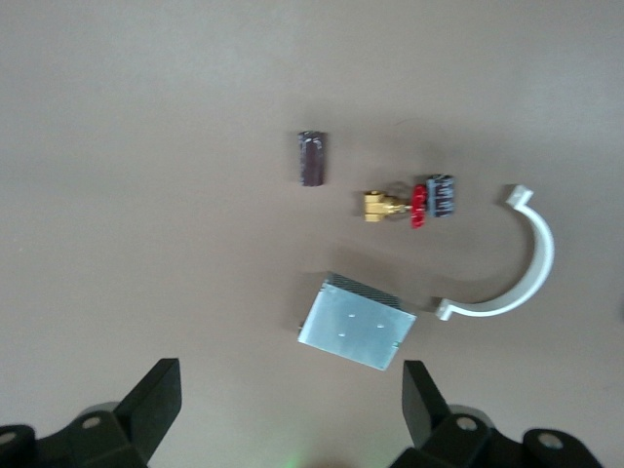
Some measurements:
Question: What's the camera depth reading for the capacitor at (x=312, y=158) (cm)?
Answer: Depth: 44.0 centimeters.

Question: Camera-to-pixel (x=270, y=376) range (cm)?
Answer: Roughly 58.7 centimeters from the viewpoint.

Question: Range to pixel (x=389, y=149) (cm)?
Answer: Close to 45.7 centimeters.

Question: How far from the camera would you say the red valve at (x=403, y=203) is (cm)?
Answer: That's 45.7 centimeters.

